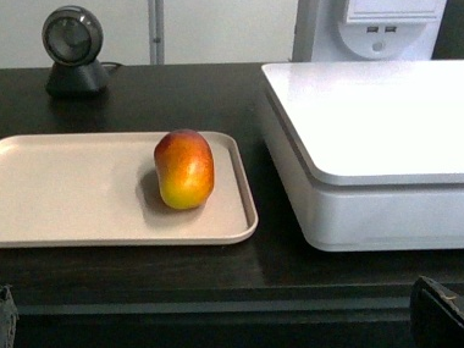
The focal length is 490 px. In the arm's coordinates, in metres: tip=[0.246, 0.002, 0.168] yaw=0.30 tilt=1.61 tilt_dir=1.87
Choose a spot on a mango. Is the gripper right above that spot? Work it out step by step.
Mango: pixel (184, 170)
Spot straight below the gripper: below the image
Offset right in the image: about 0.011 m
Offset up in the image: about 0.343 m
Image right, in the arm's axes = (cos(yaw), sin(yaw)) = (cos(0.30), sin(0.30)) = (0.955, 0.296)
Image up, in the arm's axes = (-sin(yaw), cos(yaw)) = (-0.296, 0.955)
Move = offset right * image right + offset up * image up = 0.011 * (0.955, 0.296) + 0.343 * (-0.296, 0.955) = (-0.091, 0.331) m
New position = tip + move = (0.246, 0.002) + (-0.091, 0.331) = (0.155, 0.333) m
Length of the move = sqrt((-0.091)^2 + 0.331^2) = 0.343 m
Lined up (within 0.02 m)? 0.343 >= 0.02, so no
